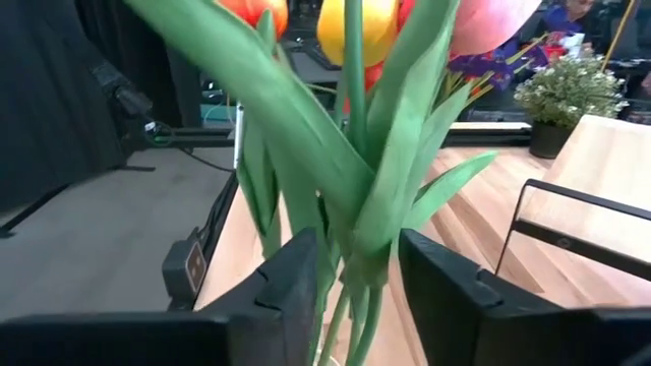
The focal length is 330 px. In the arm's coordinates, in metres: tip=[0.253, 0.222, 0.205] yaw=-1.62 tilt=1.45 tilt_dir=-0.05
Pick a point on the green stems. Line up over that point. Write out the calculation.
Green stems: pixel (356, 204)
Spot straight below the gripper: (363, 238)
Offset right in the image ≈ -0.001 m
Offset up in the image ≈ 0.004 m
Image right, in the arm's axes = (cos(yaw), sin(yaw)) = (cos(-1.62), sin(-1.62)) = (-0.049, -0.999)
Image up, in the arm's axes = (-sin(yaw), cos(yaw)) = (0.999, -0.049)
Move = offset right × image right + offset up × image up = -0.001 × (-0.049, -0.999) + 0.004 × (0.999, -0.049) = (0.004, 0.001) m
Target = tip + move = (0.253, 0.222) + (0.004, 0.001) = (0.257, 0.223) m
Distance to move = √(0.004² + 0.001²) = 0.004 m
Lined up to begin with (within 0.02 m)? 0.004 < 0.02, so yes
